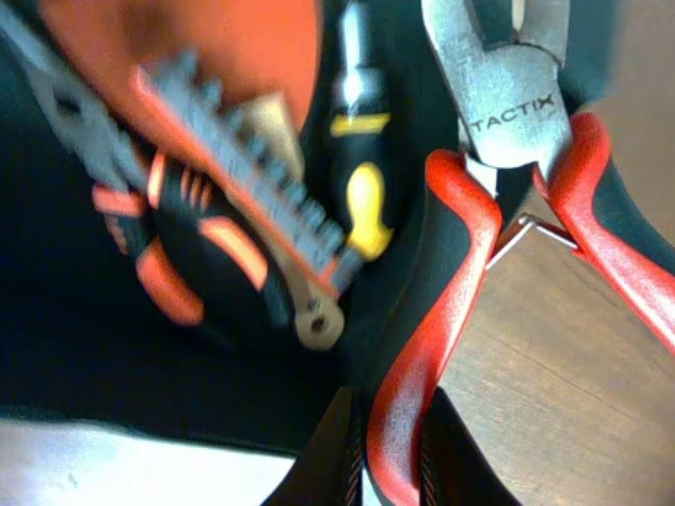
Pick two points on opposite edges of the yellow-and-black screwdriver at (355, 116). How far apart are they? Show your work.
True size ~ 10.1 cm
Opposite edges: (339, 28), (381, 252)
Apparent size = sqrt((381 - 339)**2 + (252 - 28)**2) = 228 px
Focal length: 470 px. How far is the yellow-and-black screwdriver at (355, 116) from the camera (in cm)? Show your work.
Depth = focal length * true size / apparent size = 470 * 10.1 / 228 = 20.8 cm
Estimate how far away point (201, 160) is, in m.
0.185
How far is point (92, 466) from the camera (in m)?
0.232
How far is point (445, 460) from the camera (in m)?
0.064
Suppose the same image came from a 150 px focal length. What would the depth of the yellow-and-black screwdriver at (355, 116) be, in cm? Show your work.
Depth = focal length * true size / apparent size = 150 * 10.1 / 228 = 6.6 cm
